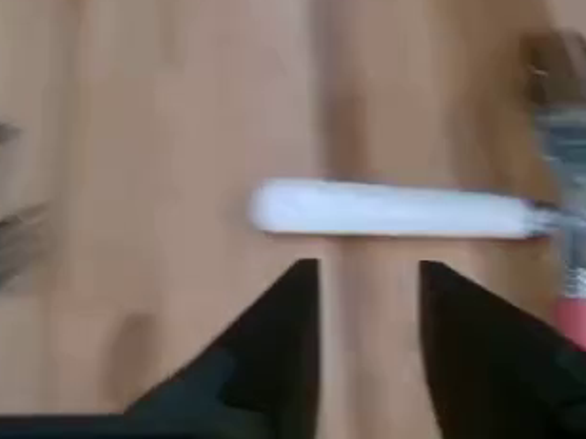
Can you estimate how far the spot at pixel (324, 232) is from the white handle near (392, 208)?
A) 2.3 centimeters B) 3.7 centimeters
A
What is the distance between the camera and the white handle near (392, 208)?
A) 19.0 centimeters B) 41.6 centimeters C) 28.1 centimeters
A
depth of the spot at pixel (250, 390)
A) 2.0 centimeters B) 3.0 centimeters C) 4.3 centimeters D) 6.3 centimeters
D
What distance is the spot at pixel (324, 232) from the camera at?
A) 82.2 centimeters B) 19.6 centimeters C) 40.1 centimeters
B
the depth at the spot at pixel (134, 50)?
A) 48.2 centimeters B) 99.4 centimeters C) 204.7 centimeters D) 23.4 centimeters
D
